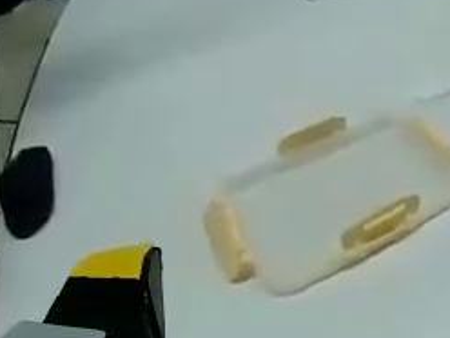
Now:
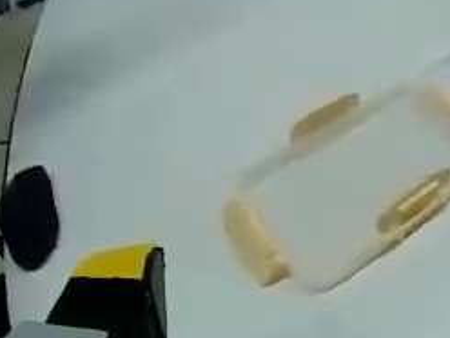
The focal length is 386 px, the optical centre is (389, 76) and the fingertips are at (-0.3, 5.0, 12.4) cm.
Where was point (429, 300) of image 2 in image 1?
[383, 316]
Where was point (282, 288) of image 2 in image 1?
[249, 287]
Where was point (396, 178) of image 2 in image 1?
[367, 201]
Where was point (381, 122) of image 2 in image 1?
[365, 148]
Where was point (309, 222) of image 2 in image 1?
[283, 230]
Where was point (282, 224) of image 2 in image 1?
[257, 228]
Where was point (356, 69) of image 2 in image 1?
[350, 95]
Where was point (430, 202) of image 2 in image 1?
[397, 226]
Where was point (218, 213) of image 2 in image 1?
[202, 212]
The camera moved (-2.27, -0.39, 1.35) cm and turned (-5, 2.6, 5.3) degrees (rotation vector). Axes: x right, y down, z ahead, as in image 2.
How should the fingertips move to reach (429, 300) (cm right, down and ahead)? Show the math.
Same point in image 1: (383, 316)
Lens distortion: large, but it has little effect on this depth
Corrected for the turn = (383, 316) rotated by (5, -2.6, -5.3) degrees = (386, 272)
Shift in x = 386 − 429 = -43 px
Pixels from centre = 386 − 389 = -3 px
Depth = (focal length × move right − pixels from centre × move ahead) / shift = (386 × (-2.27) − (-3) × 1.35) / (-43) = (-876.22 − (-4.05)) / (-43) = -872.17 / (-43) = 20.3 cm
Right of the camera ≈ 2.4 cm
Down from the camera ≈ 13.4 cm
From the fingertips = (right, down, depth) − fingertips = (2.4, 13.4, 20.3) − (-0.3, 5.0, 12.4) = (2.7, 8.4, 7.9) cm
Between the fingers? no
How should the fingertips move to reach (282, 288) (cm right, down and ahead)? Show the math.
Same point in image 1: (249, 287)
Lens distortion: too large to triangulate
Depth by eye ≈ 20.4 cm
Right of the camera ≈ -6.6 cm
Down from the camera ≈ 12.9 cm
From the fingertips = (right, down, depth) − fingertips = (-6.6, 12.9, 20.4) − (-0.3, 5.0, 12.4) = (-6.3, 7.9, 8.0) cm
Between the fingers? no
